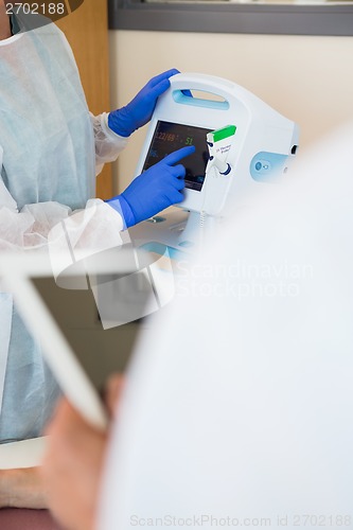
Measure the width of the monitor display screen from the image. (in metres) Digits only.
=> 0.11
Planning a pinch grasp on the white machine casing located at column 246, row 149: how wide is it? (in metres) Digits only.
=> 0.26
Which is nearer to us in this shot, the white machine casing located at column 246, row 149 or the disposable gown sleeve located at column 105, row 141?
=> white machine casing
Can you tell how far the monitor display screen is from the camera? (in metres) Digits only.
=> 1.59
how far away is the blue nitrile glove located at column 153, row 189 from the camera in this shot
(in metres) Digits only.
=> 1.53
